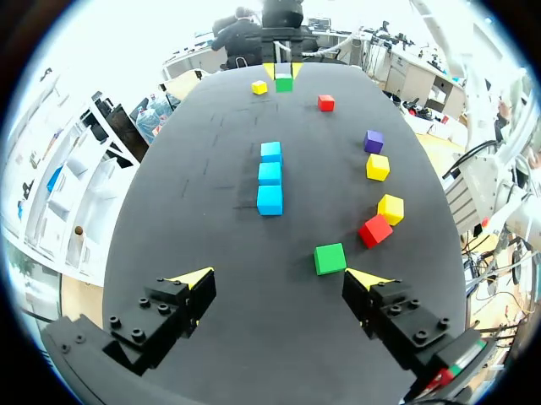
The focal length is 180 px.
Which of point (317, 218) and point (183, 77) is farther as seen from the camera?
point (183, 77)

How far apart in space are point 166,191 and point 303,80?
49.7 cm

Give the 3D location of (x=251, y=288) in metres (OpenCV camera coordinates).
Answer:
(-0.033, 0.103, 0.203)

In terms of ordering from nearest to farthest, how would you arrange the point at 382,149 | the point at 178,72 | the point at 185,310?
the point at 185,310, the point at 382,149, the point at 178,72

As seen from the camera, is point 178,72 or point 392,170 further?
point 178,72

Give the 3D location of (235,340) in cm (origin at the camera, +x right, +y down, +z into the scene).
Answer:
(-5.3, 16.7, 17.0)

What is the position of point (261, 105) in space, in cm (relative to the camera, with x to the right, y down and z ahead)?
(-4.2, -24.9, 38.9)

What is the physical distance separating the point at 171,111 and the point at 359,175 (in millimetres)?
2129

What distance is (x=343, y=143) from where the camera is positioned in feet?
1.00

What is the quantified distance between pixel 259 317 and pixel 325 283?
3.54 inches

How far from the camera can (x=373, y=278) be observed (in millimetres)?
82

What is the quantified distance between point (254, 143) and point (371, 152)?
22.0 centimetres

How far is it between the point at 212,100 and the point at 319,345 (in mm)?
611

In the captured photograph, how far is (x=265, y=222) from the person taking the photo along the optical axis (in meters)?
0.24

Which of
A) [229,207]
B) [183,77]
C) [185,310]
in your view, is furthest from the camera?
[183,77]

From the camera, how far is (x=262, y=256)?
222mm

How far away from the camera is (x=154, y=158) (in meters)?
0.34

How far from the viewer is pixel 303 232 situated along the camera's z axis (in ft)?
0.76

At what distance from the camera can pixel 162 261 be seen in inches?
8.85

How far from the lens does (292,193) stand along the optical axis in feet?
0.86

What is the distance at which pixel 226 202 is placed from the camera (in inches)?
10.41

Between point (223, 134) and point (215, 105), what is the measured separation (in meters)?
0.16

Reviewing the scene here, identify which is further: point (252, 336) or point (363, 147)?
point (363, 147)
